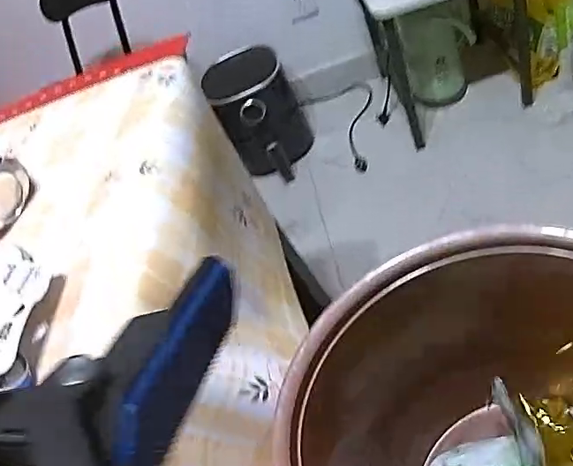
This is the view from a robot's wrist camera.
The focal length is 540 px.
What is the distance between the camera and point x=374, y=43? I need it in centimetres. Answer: 156.3
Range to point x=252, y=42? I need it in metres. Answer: 1.544
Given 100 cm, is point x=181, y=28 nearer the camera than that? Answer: No.
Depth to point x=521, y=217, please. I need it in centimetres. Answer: 114.3
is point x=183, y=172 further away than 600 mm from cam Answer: No.
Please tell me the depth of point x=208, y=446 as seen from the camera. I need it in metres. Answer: 0.324
